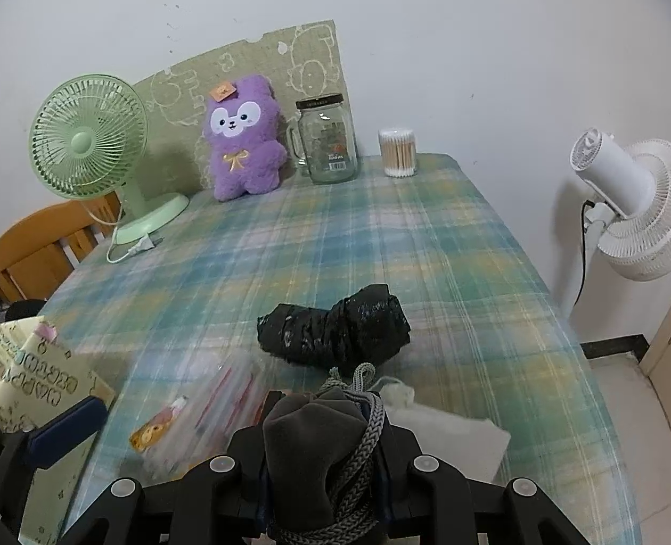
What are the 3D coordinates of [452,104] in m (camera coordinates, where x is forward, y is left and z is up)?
(0.516, -0.212, 0.313)

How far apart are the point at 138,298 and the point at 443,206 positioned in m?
0.385

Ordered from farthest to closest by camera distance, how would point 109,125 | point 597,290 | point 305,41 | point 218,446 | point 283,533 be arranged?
point 597,290, point 305,41, point 109,125, point 218,446, point 283,533

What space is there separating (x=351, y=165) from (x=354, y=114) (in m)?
0.129

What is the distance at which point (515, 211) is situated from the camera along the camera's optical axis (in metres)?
0.623

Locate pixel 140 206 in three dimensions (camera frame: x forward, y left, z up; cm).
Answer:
(54.0, 36.7, 13.8)

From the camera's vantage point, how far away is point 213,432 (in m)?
0.145

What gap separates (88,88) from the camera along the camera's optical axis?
332 mm

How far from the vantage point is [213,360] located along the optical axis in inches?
9.42

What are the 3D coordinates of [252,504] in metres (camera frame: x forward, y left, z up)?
(0.060, 0.019, -0.053)

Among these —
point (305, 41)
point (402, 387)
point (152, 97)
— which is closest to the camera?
point (402, 387)

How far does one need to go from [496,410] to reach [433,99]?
534 millimetres

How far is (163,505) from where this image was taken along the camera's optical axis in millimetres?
56

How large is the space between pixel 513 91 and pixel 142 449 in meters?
0.715

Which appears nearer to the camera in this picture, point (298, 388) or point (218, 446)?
point (218, 446)

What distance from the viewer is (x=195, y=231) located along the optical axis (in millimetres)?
462

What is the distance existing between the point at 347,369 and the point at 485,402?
8.9cm

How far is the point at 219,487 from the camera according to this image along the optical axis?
0.203 ft

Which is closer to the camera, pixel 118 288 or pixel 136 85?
pixel 118 288

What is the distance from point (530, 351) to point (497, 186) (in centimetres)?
50.3

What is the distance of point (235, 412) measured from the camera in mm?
161

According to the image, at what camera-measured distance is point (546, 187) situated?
0.581 m
